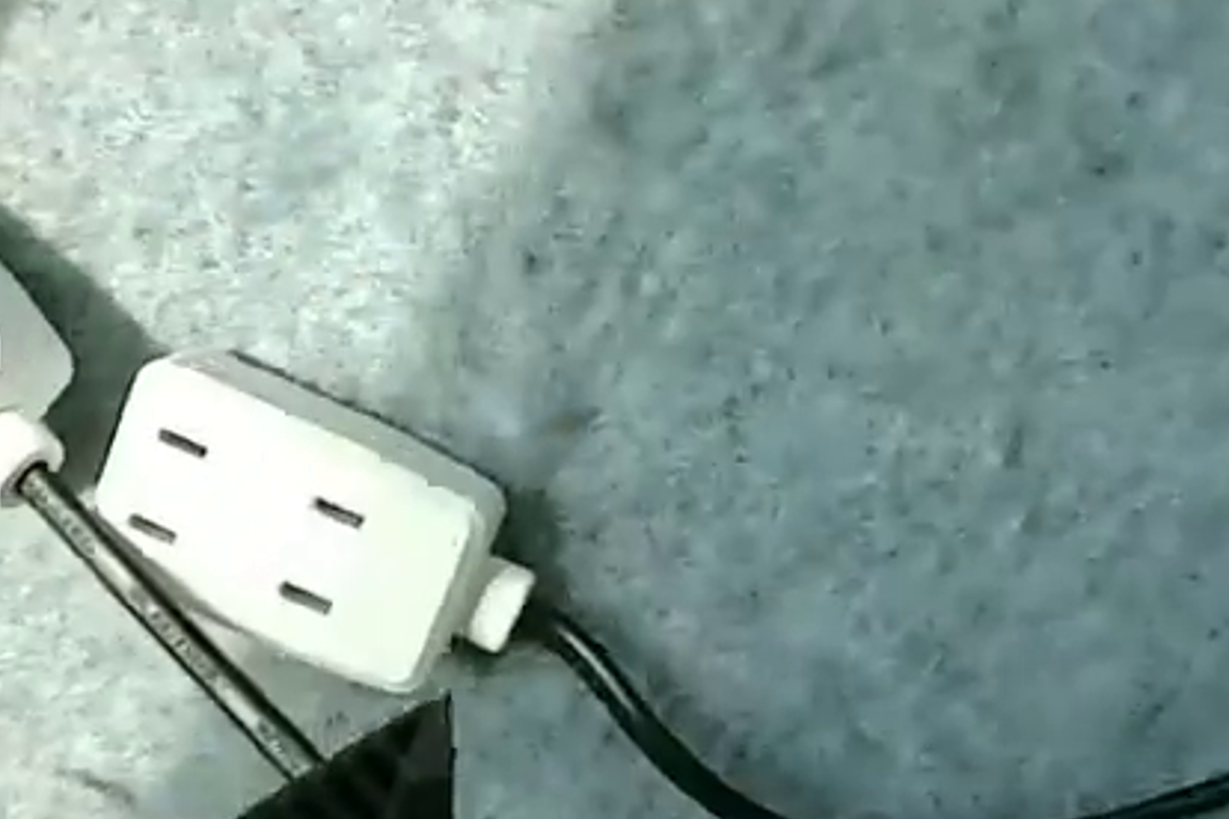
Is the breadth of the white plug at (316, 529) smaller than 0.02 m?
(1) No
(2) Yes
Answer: 1
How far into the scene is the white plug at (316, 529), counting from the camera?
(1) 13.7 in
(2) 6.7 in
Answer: 2
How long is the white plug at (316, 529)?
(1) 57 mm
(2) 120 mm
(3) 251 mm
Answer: 1
